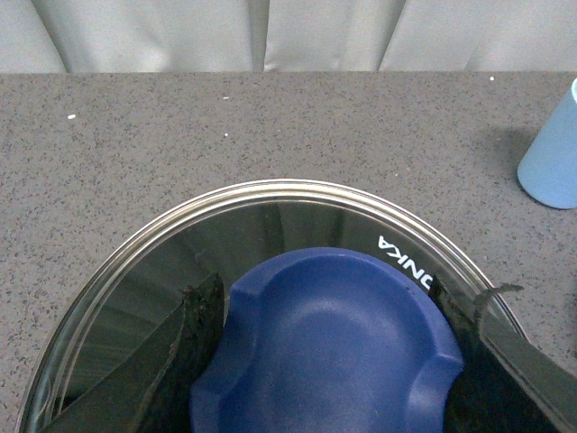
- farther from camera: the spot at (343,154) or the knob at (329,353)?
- the spot at (343,154)
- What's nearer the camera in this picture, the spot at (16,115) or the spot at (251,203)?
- the spot at (251,203)
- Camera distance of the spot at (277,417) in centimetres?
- approximately 7.4 cm
